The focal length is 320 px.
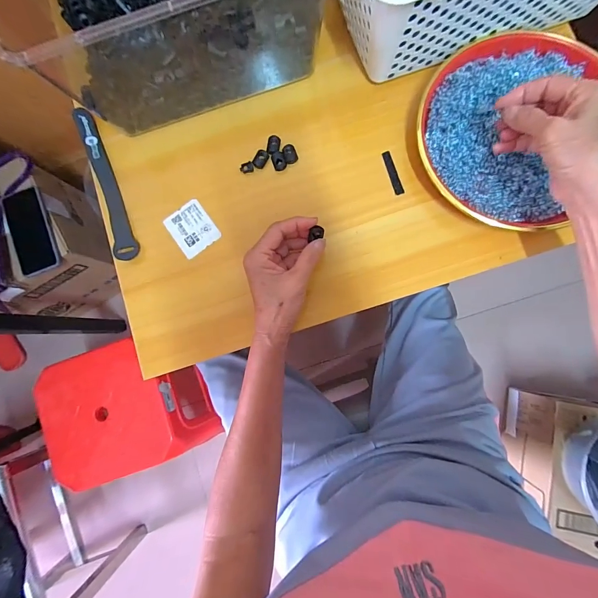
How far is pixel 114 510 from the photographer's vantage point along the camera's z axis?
2.878ft

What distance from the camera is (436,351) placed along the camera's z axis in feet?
1.712

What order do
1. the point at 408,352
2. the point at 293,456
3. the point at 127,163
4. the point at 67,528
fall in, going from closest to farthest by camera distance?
1. the point at 127,163
2. the point at 293,456
3. the point at 408,352
4. the point at 67,528

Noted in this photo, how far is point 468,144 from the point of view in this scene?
35.2cm

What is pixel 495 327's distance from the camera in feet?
2.710

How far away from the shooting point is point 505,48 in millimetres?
363

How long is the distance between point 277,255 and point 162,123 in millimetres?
229

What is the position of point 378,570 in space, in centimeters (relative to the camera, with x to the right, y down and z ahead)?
(5.8, 20.0, 23.9)

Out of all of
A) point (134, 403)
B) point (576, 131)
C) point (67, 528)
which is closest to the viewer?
point (576, 131)

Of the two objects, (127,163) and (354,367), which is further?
(354,367)

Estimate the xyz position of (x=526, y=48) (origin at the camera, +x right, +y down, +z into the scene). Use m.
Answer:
(0.253, -0.279, 0.361)

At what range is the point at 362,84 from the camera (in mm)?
387

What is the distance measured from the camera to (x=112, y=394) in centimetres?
61.8

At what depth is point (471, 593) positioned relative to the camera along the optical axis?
0.210 meters

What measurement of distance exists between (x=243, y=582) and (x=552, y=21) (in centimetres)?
64.6

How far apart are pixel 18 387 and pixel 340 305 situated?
1124 mm

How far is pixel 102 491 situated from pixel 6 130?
2.905 feet

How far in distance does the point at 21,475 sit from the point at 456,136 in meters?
1.250

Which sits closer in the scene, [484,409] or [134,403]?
[484,409]

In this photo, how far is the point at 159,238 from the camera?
1.278 feet

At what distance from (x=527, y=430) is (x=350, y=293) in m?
0.650

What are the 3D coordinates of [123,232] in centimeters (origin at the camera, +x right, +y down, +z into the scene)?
(-20.9, -7.9, 38.5)

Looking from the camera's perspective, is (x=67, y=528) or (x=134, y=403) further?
(x=67, y=528)
